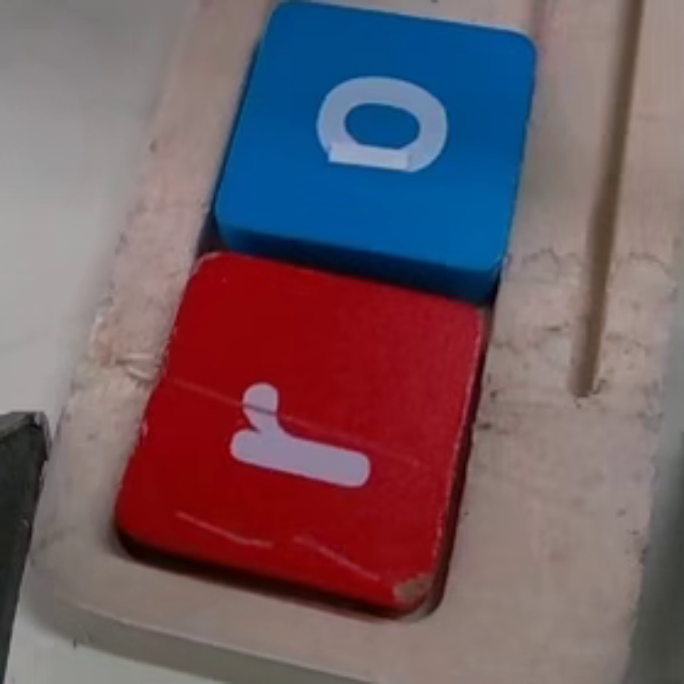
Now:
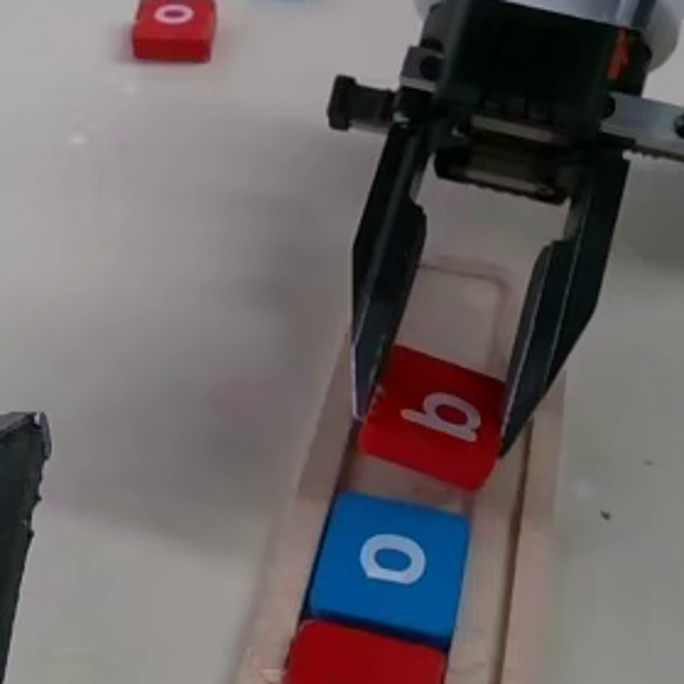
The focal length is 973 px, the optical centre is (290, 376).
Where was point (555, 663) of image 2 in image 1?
out of view
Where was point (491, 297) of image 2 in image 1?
out of view
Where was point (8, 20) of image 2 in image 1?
out of view
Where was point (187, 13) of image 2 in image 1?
out of view
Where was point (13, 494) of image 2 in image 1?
on the gripper
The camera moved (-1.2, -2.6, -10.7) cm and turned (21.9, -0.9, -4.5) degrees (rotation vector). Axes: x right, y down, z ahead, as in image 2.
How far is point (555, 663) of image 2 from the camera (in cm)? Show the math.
In image 1: out of view, so can't triangulate
Depth by eye ≈ 20.5 cm
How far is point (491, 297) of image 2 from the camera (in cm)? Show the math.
In image 1: out of view, so can't triangulate
Depth by eye ≈ 27.5 cm
